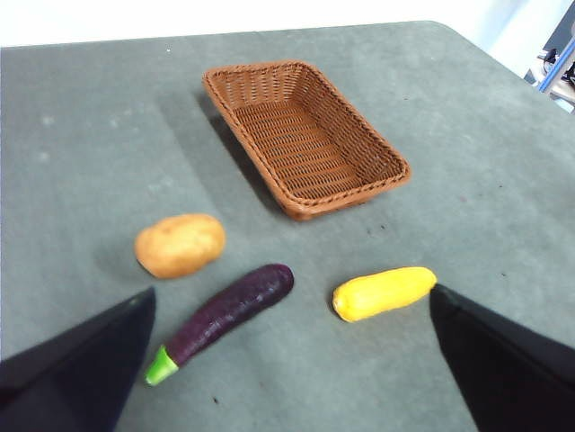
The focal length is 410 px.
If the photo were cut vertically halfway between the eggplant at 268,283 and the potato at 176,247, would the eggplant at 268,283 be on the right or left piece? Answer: right
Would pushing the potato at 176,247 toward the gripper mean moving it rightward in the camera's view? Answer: yes
